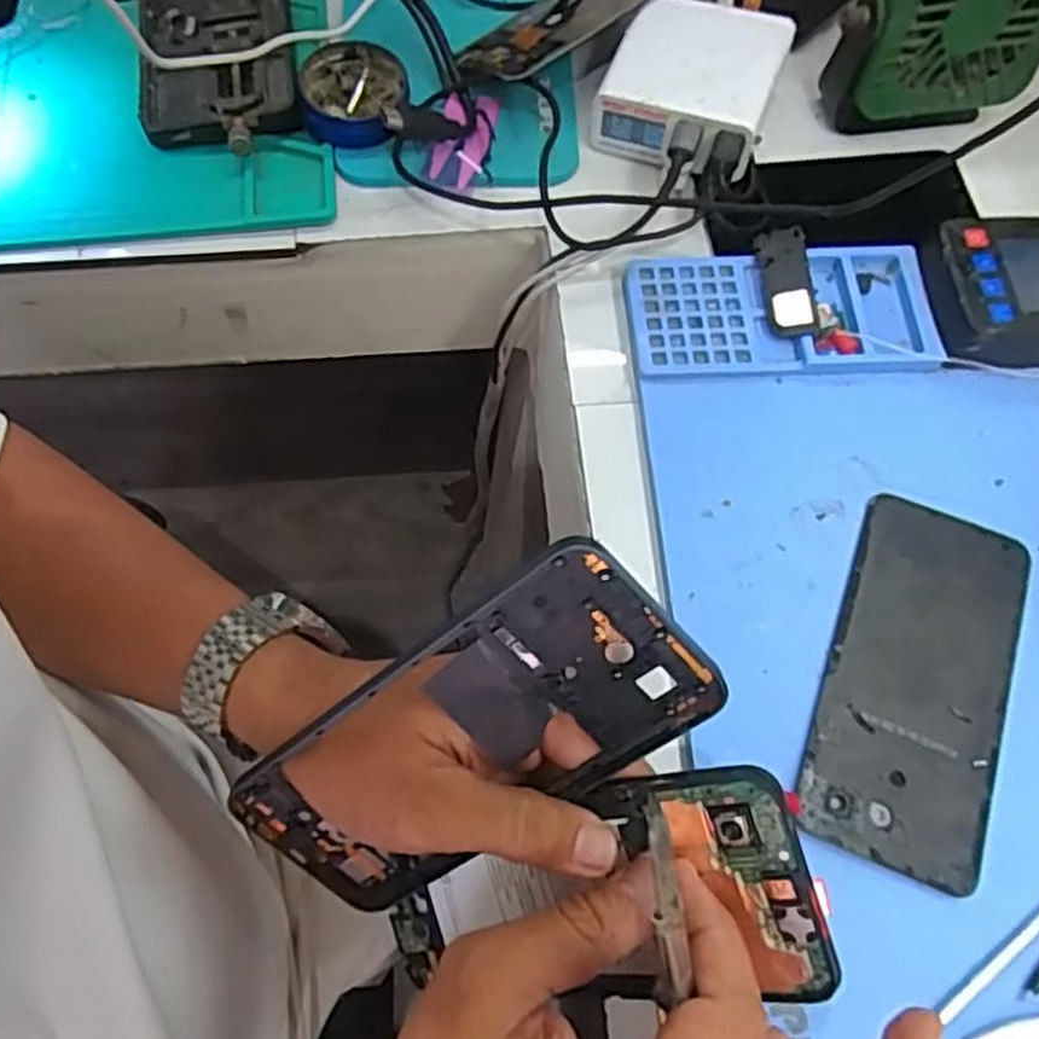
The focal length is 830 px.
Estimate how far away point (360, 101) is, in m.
0.46
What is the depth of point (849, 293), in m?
0.42
